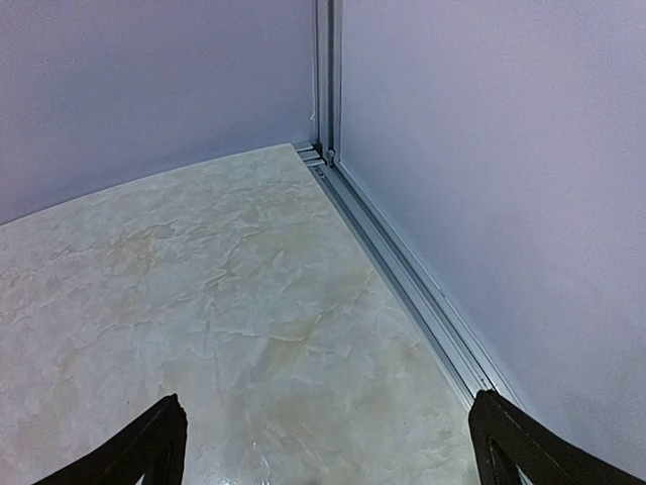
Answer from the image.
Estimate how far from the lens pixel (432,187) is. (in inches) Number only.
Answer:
11.8
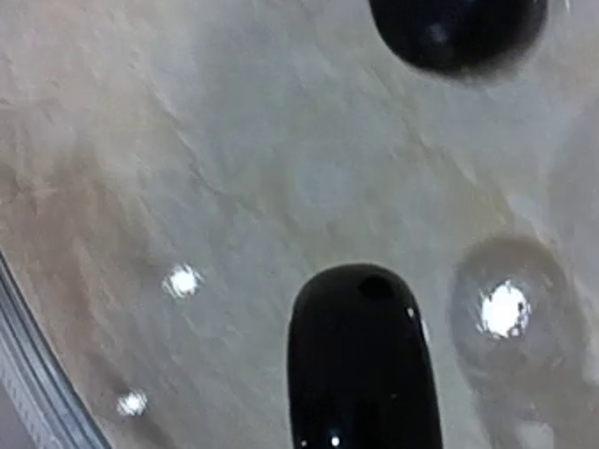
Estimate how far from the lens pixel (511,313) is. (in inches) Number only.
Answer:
5.8
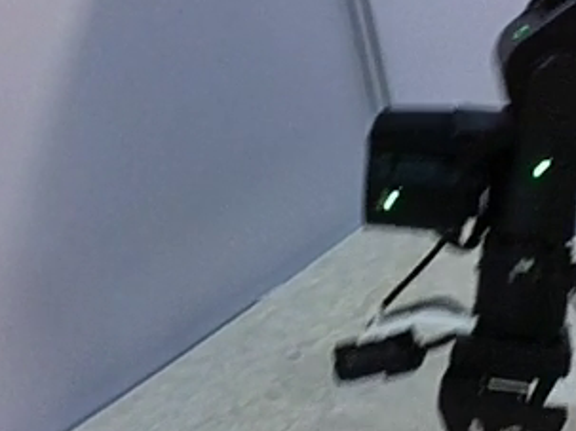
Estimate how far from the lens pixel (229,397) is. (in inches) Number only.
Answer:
23.4
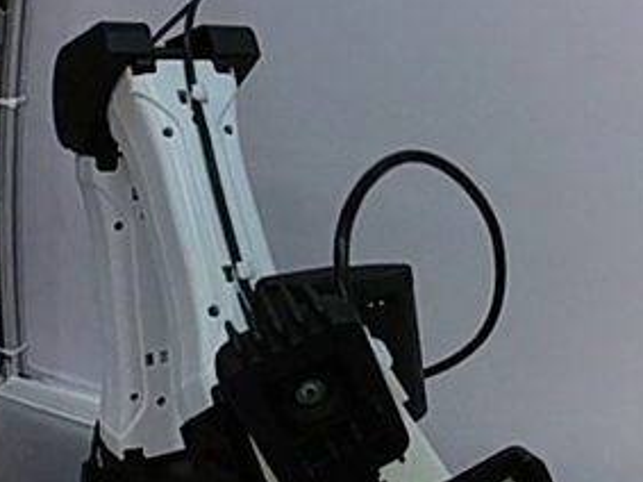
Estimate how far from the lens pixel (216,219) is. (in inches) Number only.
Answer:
15.1
